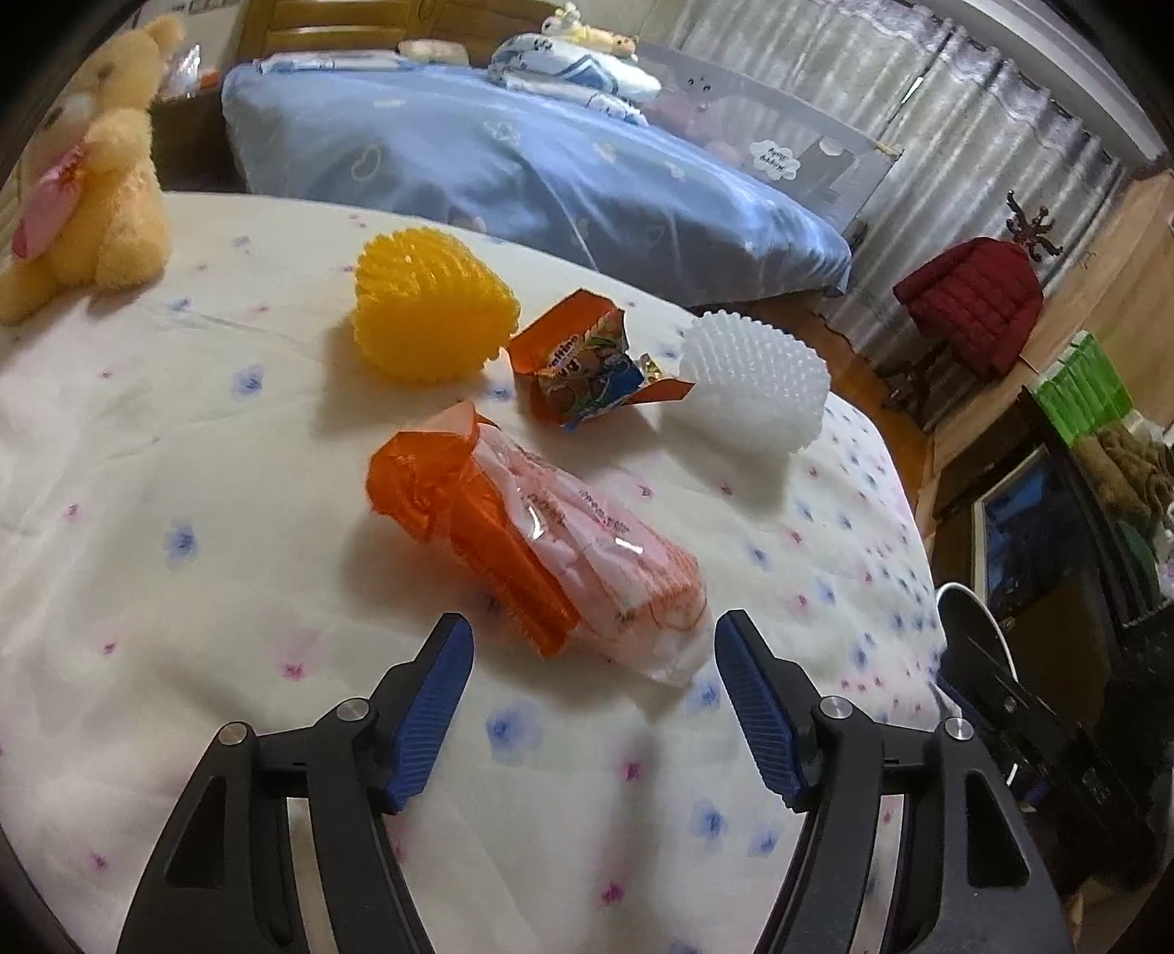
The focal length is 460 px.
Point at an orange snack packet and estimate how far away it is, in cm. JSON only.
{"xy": [588, 368], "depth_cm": 18.9}
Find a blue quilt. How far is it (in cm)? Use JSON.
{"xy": [529, 162], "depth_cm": 36.1}
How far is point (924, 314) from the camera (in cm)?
157.8
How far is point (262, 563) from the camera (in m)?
0.12
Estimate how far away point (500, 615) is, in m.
0.15
